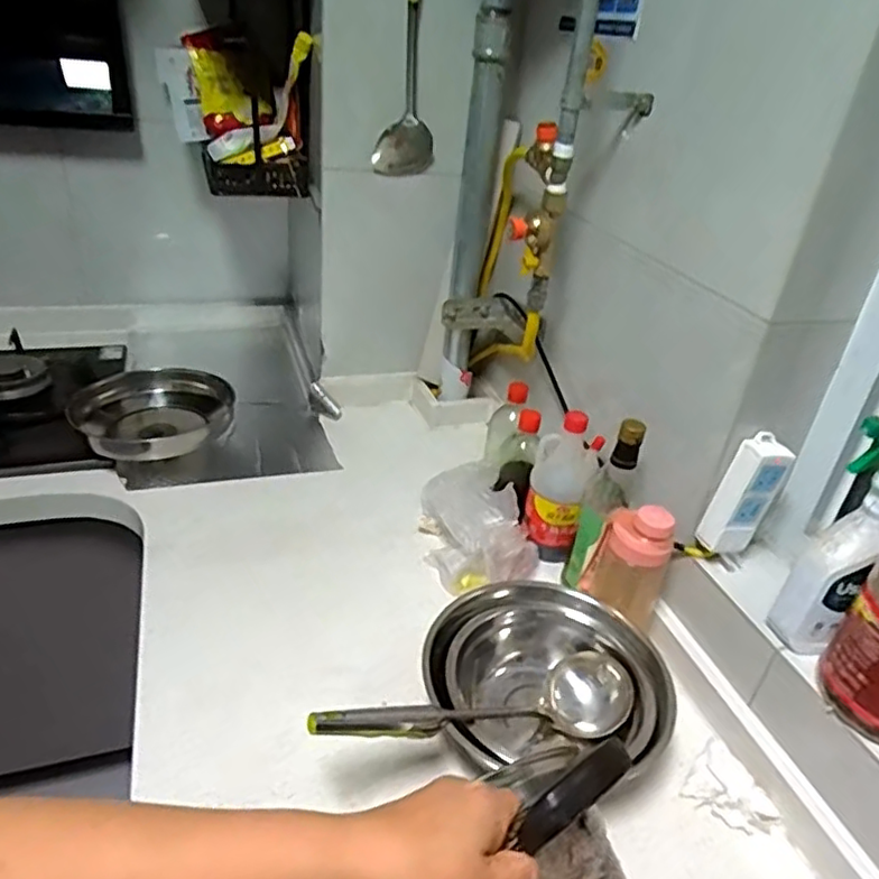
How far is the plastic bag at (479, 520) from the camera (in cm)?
90.1
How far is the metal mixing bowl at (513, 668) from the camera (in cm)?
71.5
